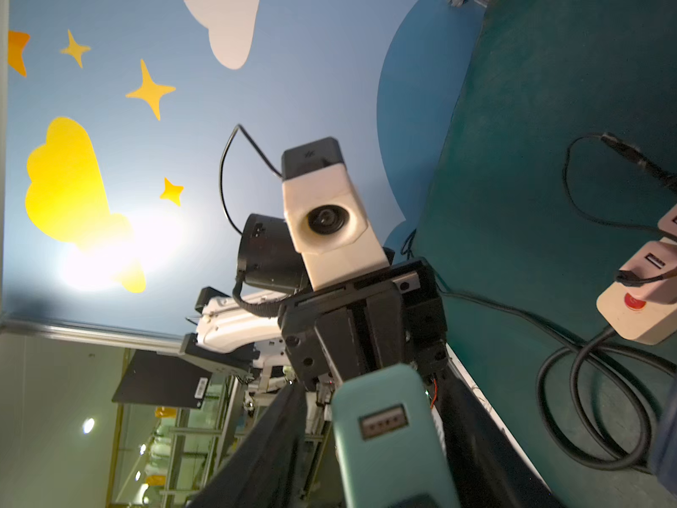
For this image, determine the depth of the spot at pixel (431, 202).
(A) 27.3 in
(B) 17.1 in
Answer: (A)
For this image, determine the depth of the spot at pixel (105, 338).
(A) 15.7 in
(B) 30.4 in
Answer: (B)
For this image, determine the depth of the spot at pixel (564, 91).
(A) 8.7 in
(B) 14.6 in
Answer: (B)
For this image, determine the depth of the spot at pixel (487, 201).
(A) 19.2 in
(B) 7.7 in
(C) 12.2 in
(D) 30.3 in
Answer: (A)
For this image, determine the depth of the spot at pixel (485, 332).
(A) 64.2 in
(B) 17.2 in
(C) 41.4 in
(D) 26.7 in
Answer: (B)
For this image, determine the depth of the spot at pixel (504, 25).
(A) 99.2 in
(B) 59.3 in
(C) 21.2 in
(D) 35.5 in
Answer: (C)
